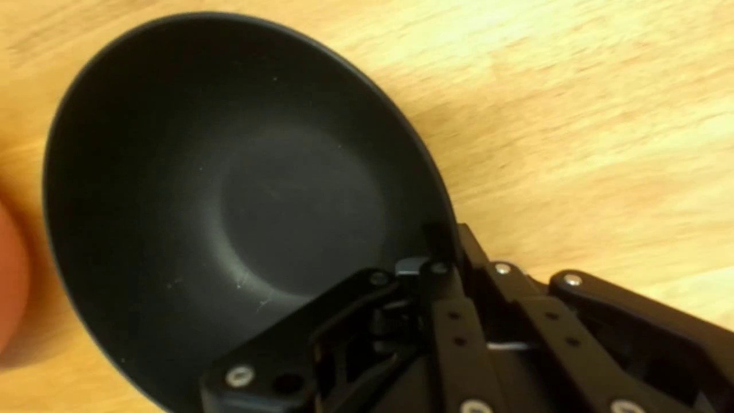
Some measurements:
Question: Which has the lower depth value, the black linkages at (637, 314) or the surface at (241, 184)?
Answer: Looks like the black linkages at (637, 314).

